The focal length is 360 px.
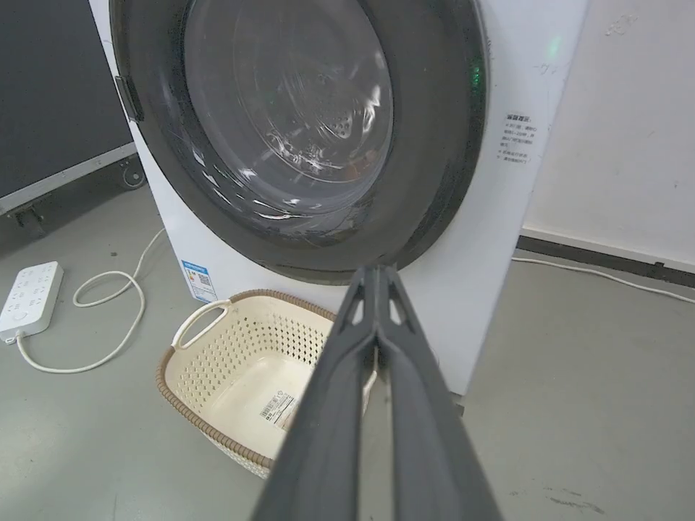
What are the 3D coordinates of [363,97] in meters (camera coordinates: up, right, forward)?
(0.191, 0.018, 0.410)

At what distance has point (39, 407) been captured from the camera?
65.2 centimetres

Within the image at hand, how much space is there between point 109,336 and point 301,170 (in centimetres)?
59.2

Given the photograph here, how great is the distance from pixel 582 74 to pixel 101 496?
1.161m

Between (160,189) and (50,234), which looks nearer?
(160,189)

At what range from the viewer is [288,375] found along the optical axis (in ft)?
2.249

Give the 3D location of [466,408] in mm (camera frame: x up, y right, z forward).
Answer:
(-266, 213, 625)

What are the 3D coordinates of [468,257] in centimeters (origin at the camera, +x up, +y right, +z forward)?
(0.3, 15.3, 44.4)

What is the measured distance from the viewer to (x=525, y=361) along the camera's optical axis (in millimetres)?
697

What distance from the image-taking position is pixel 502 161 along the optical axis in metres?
0.360

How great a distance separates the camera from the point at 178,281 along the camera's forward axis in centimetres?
91.9

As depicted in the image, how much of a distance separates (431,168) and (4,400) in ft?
2.849

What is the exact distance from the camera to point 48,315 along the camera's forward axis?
32.51 inches

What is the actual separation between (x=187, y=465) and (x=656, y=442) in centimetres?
77.2

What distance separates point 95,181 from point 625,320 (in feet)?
5.961

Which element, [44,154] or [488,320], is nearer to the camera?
[488,320]

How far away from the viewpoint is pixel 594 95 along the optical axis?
723mm

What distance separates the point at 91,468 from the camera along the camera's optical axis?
0.565m

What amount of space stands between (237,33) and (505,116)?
13.56 inches

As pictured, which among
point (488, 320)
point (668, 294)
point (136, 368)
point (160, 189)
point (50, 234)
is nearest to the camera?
point (488, 320)

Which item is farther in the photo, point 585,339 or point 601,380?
point 585,339

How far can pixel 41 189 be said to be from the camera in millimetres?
1028

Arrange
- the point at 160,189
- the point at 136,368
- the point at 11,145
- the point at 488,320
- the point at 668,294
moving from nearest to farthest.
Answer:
the point at 488,320 < the point at 160,189 < the point at 136,368 < the point at 668,294 < the point at 11,145
